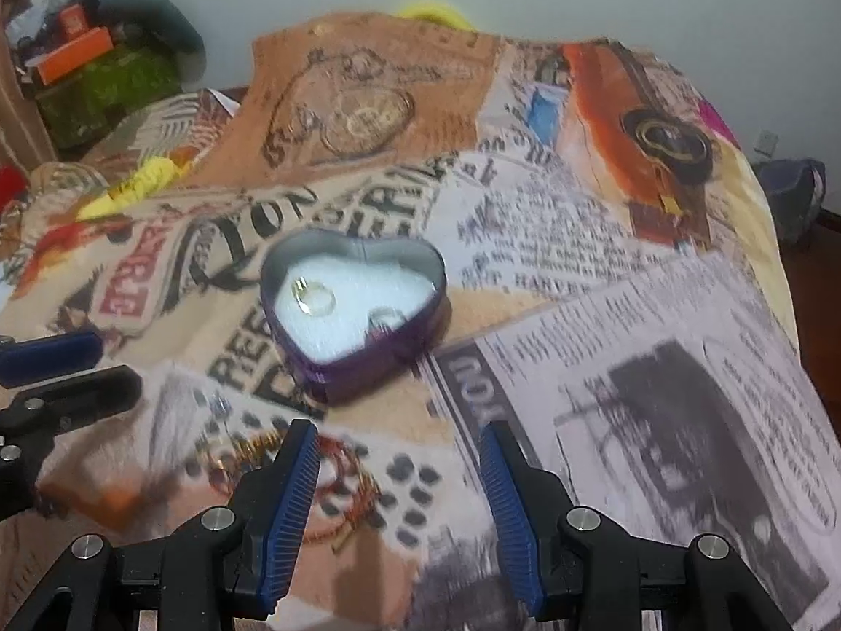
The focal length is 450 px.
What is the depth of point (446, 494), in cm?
17.9
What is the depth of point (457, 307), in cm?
25.8
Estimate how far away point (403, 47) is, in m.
0.60
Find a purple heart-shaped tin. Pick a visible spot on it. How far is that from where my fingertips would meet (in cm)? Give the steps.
Where the fingertips would meet: pixel (397, 447), depth: about 12.9 cm
Purple heart-shaped tin: pixel (333, 382), depth: about 20.7 cm
Ahead = object depth - fingertip depth = 20.7 - 12.9 = 7.8 cm
Right of the fingertips: about -2.9 cm
Down from the fingertips: about -0.9 cm
Total distance = sqrt(ahead^2 + right^2 + down^2) = sqrt(7.8^2 + (-2.9)^2 + (-0.9)^2) = 8.4 cm
